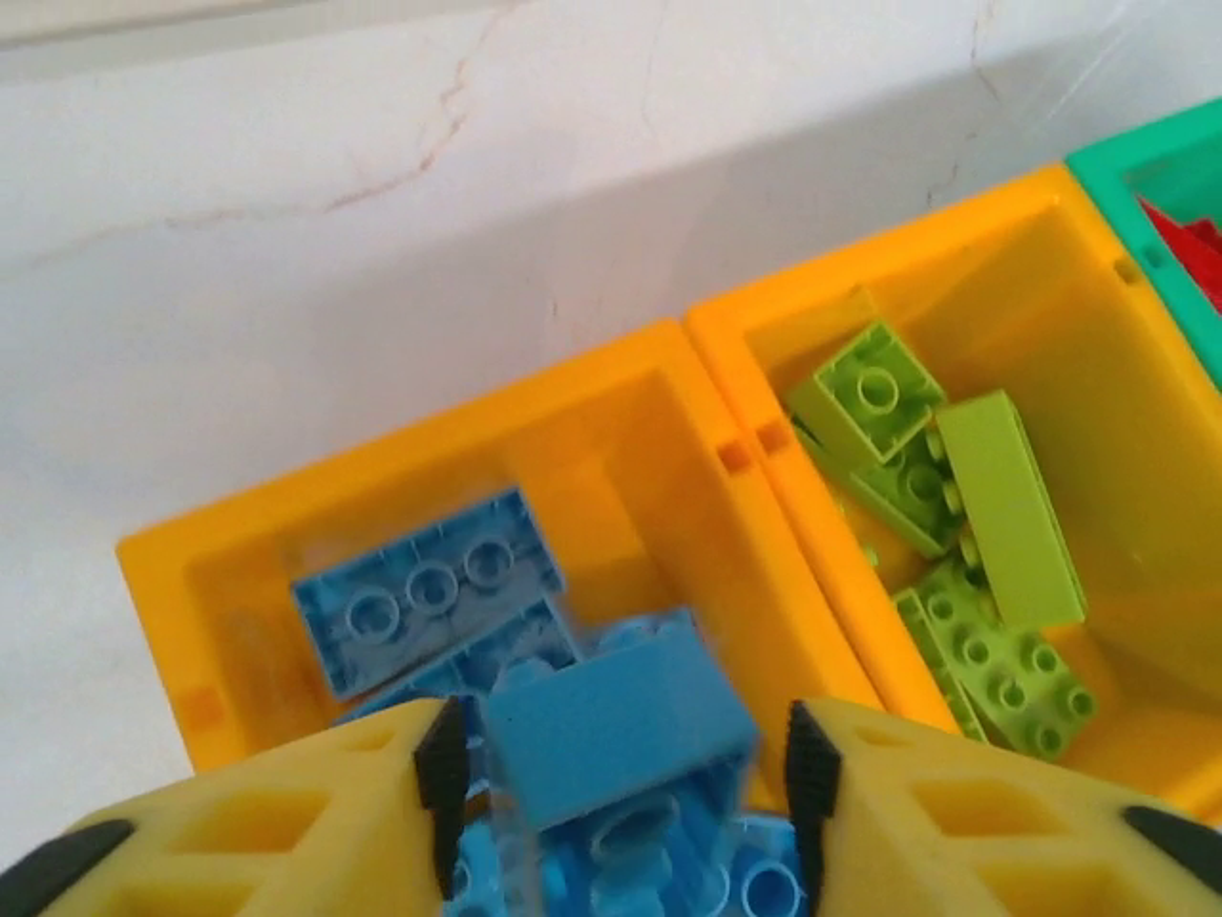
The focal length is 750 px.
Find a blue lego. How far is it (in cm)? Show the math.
Pixel: (388, 610)
Opposite edges: (314, 644), (544, 544)
Span in pixels = √((544 - 314)² + (644 - 544)²) = 251 px
Actual span ≈ 6.1 cm
Depth = focal length × actual span / span in pixels = 750 × 6.1 / 251 = 18.2 cm
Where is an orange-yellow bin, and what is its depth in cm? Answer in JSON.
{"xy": [1012, 287], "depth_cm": 21.5}
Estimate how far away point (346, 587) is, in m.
0.19
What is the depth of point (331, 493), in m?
0.14
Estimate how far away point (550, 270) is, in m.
0.25
